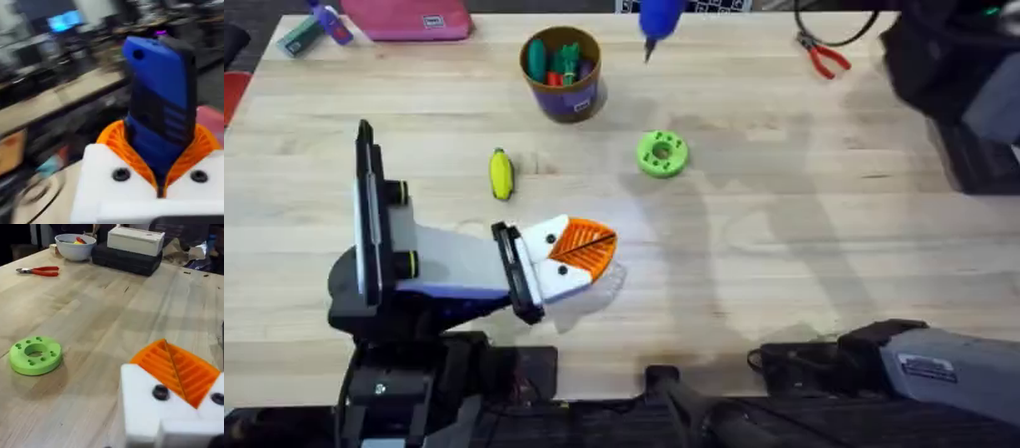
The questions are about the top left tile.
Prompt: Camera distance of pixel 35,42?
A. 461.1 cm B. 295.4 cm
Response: A. 461.1 cm

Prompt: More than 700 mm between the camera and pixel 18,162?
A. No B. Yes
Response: B. Yes

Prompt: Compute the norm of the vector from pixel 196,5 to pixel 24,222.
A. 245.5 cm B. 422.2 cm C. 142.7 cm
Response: B. 422.2 cm

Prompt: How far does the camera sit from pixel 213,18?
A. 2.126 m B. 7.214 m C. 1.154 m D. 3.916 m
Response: D. 3.916 m

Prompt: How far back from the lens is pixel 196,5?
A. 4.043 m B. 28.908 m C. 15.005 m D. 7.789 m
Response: A. 4.043 m

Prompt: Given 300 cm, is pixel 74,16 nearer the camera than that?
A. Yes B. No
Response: B. No

